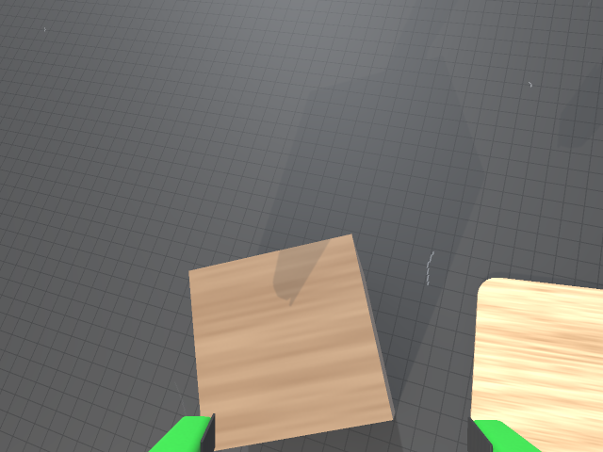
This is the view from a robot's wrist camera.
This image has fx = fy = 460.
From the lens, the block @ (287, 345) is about 0.151 m away.
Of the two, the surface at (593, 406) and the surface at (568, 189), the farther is the surface at (568, 189).
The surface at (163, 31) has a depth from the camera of 0.291 m.
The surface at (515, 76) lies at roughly 0.232 m from the camera.
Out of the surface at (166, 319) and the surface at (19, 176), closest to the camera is the surface at (166, 319).
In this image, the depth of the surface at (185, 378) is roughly 0.214 m.
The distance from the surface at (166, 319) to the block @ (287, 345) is 0.097 m.
